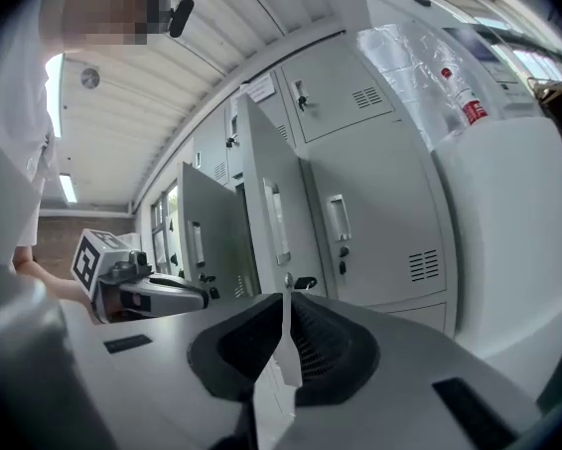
1. Please determine how far apart point (161,139) and point (210,92) are. Use centimetres.
approximately 106.9 cm
2. How far away does point (216,227) sit from the point where this was shot? Use centimetres.
approximately 42.0 cm
3. Please compute the straight-line distance between point (232,218) and point (351,299). Use centimetres.
approximately 45.4 cm
4. Is the camera more than 30 cm away from point (204,138)? Write 1 for yes and 0 for no.
1
